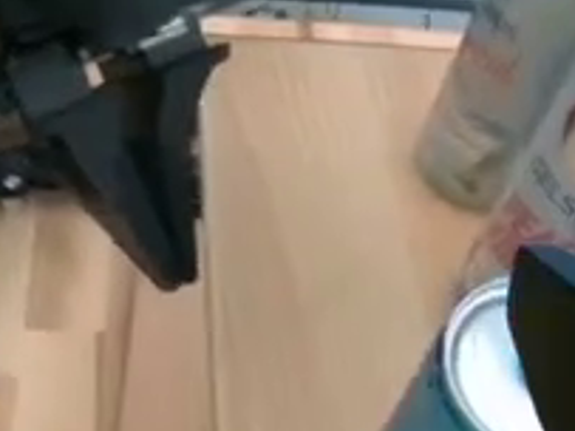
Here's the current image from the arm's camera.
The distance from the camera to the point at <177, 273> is 30.5 centimeters.
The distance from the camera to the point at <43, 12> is 25.4 centimeters.
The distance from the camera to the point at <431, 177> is 43.3 centimeters.
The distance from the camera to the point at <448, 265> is 41.1 centimeters.
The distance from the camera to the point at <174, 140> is 29.4 centimeters.
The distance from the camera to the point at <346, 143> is 44.7 centimeters.
